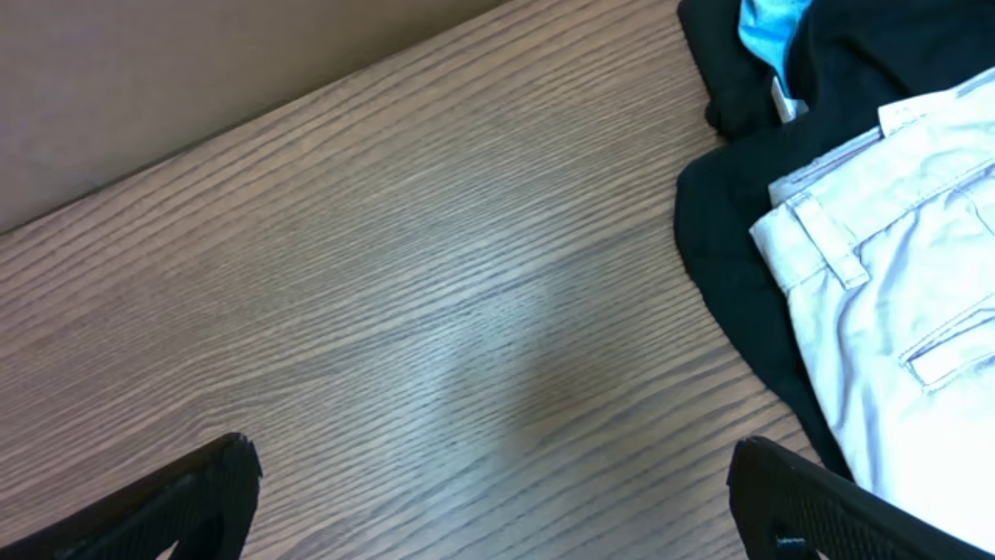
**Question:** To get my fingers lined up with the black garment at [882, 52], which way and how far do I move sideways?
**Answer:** Right: 0.208 metres

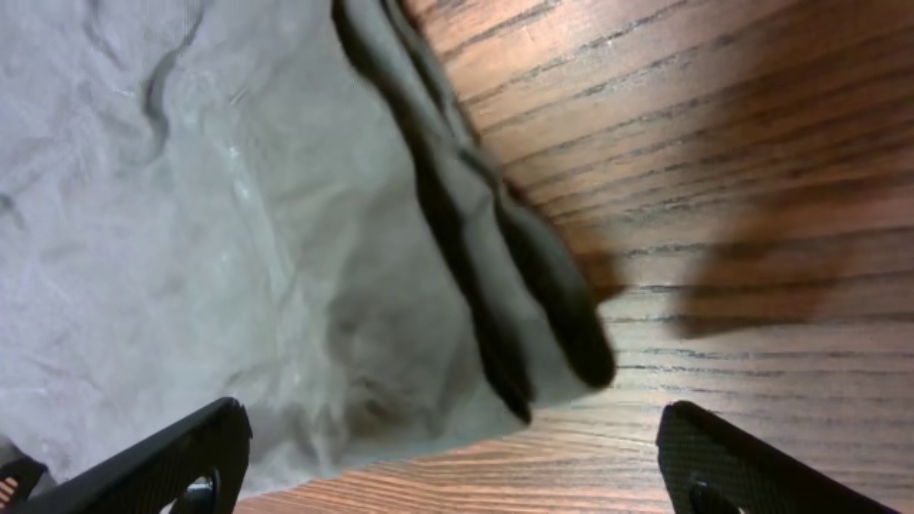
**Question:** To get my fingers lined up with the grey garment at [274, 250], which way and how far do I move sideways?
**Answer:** Left: 0.057 metres

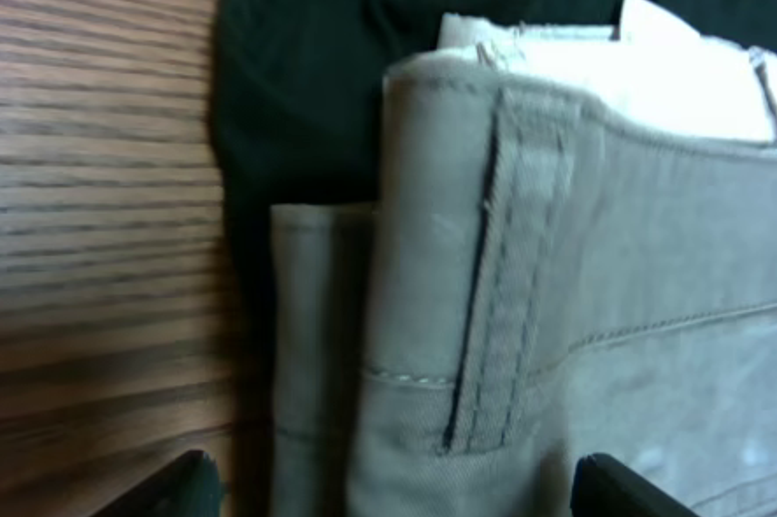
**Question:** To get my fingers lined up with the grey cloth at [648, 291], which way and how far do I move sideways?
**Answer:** Right: 0.056 metres

